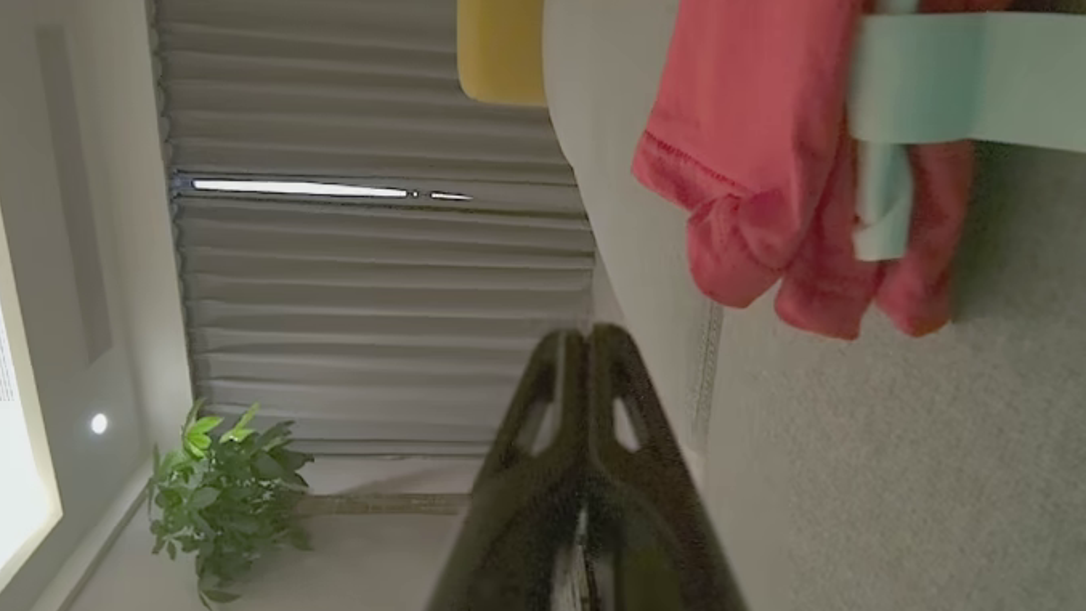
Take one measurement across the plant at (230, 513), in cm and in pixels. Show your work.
True size: about 71.8 cm
Edge pixels: (229, 428), (232, 600)
Size in the image = sqrt((232 - 229)^2 + (600 - 428)^2) = 172 px
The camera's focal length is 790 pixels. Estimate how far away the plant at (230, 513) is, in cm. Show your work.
Depth = focal length * true size / size in the image = 790 * 71.8 / 172 = 329.8 cm
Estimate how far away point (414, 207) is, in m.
3.812
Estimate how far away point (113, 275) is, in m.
3.757
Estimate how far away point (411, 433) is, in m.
4.245
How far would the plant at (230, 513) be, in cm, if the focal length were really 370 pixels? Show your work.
Depth = focal length * true size / size in the image = 370 * 71.8 / 172 = 154.5 cm
